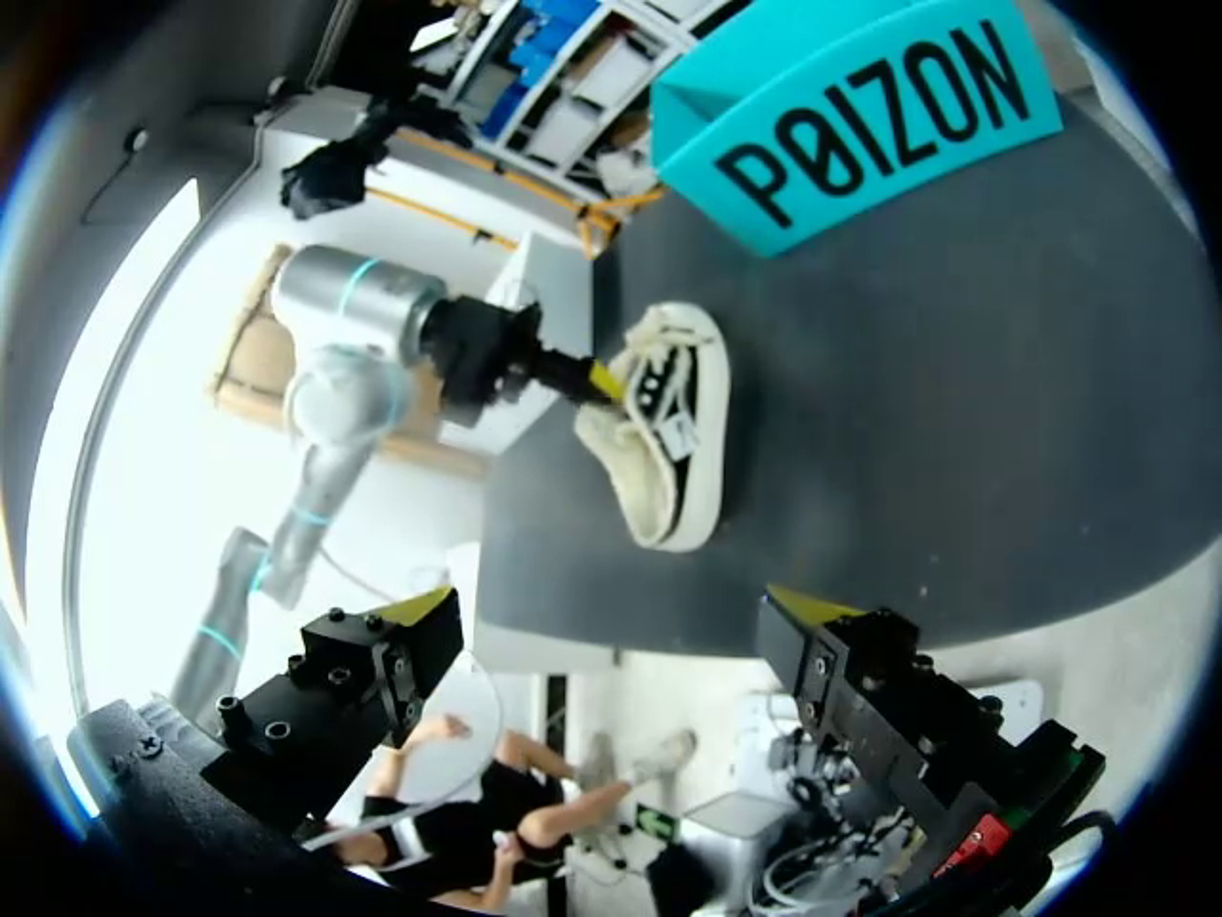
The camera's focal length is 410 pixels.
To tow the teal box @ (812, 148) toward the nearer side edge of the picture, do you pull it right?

Yes.

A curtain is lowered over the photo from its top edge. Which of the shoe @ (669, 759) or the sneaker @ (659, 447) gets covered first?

The sneaker.

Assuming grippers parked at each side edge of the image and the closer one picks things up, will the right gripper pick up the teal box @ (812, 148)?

Yes.

